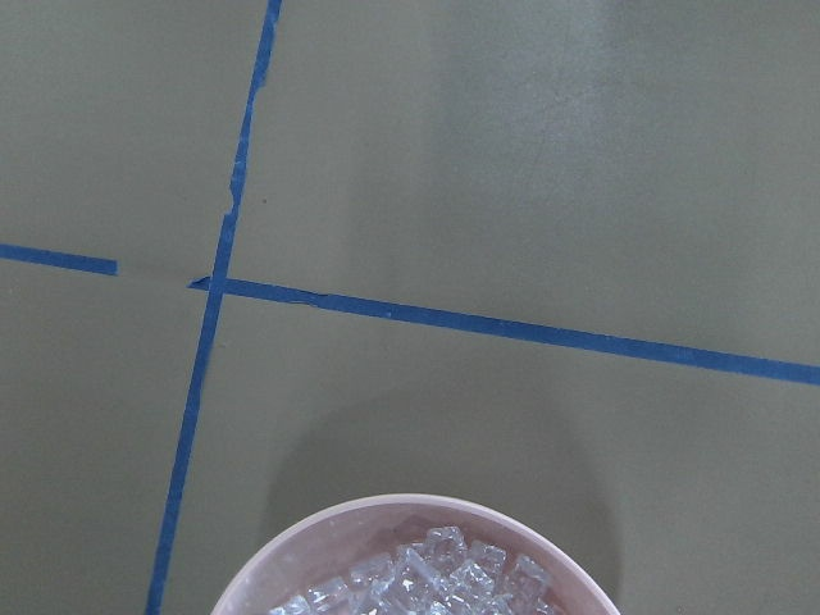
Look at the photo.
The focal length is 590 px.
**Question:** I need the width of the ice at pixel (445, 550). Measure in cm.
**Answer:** 2.4 cm

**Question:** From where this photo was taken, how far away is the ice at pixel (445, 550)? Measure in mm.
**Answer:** 313 mm

